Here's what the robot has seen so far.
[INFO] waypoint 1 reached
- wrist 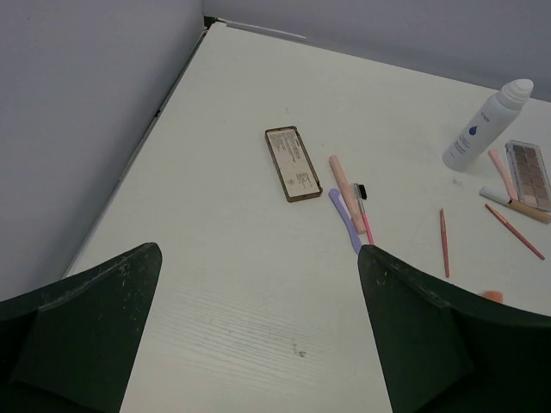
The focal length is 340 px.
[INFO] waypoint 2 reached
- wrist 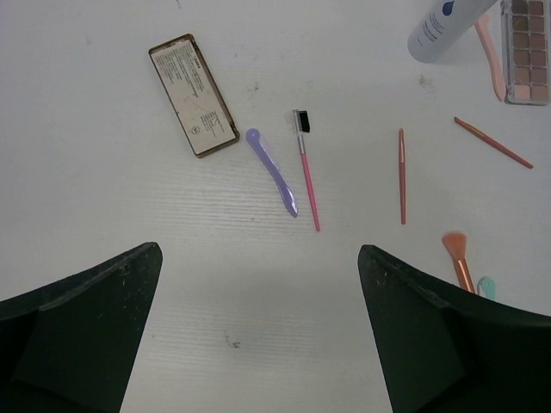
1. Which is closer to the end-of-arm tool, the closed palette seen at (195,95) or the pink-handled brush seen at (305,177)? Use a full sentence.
Between the closed palette seen at (195,95) and the pink-handled brush seen at (305,177), my fingertips are closest to the pink-handled brush.
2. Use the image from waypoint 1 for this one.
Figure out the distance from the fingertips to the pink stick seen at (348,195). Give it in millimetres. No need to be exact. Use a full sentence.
The pink stick seen at (348,195) sits 353 mm from the gripper's fingertips.
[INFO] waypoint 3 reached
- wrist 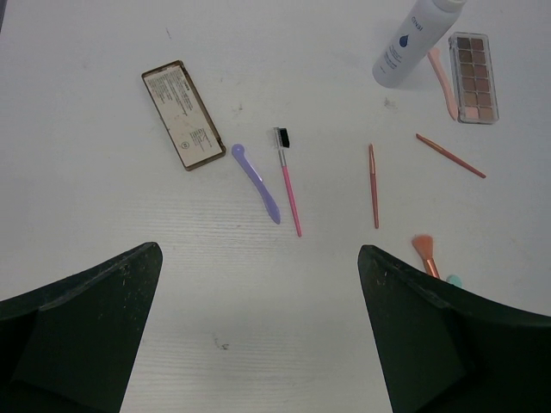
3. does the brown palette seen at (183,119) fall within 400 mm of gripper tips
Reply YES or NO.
YES
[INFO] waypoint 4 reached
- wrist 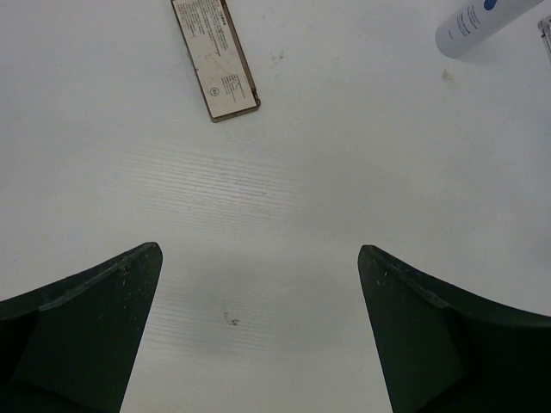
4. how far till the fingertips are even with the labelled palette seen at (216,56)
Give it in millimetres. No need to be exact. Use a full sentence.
Projected onto the approach axis, the distance from the fingertips to the labelled palette seen at (216,56) comes to 241 mm.
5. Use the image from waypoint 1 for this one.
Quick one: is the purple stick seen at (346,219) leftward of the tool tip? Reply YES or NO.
NO
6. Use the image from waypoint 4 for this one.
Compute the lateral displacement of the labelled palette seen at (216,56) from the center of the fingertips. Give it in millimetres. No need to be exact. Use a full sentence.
Laterally, the labelled palette seen at (216,56) lies away from the gripper tips by 50 mm to the left.
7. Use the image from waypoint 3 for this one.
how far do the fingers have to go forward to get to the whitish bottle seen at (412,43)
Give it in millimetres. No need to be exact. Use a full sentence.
The whitish bottle seen at (412,43) lies ahead of the gripper tips, along the gripper axis, by 287 mm.
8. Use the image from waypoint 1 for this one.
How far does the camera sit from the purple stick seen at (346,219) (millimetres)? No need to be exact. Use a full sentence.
The z-distance from the camera to the purple stick seen at (346,219) is 464 mm.
